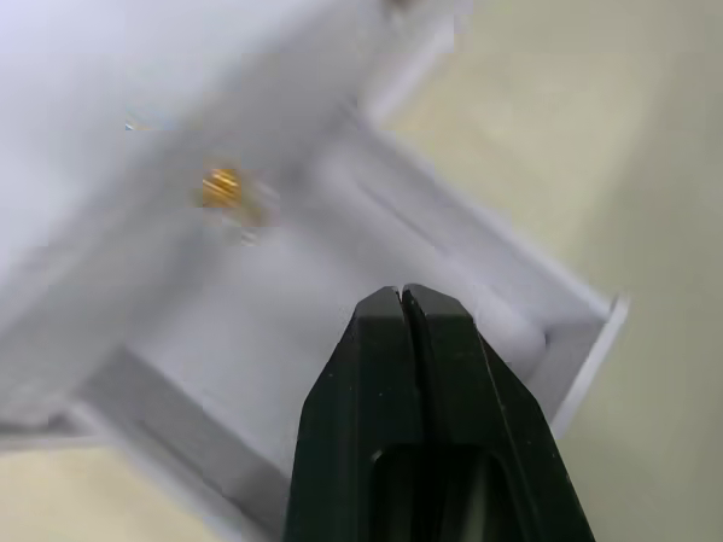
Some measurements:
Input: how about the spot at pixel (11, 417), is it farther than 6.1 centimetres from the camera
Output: yes
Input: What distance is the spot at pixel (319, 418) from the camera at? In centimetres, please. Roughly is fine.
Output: ~6 centimetres
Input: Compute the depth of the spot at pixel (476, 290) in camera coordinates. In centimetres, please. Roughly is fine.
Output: ~21 centimetres
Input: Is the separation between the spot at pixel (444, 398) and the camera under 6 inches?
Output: yes
